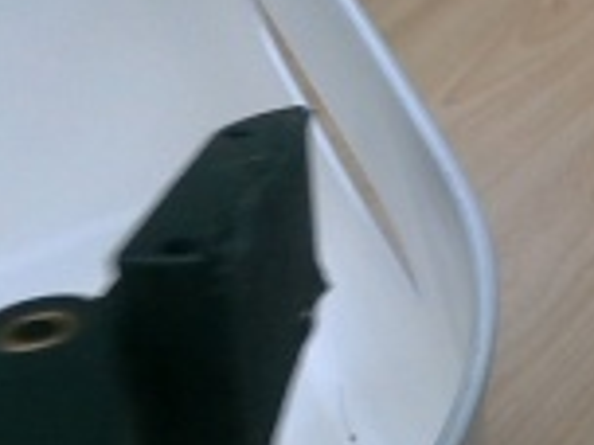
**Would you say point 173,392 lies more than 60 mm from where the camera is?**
yes

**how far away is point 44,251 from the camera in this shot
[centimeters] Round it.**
~26 cm

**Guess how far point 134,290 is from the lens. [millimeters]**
~81 mm

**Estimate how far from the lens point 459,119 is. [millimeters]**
~280 mm

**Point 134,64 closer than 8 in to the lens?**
no

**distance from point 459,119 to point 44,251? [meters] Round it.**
~0.13 m

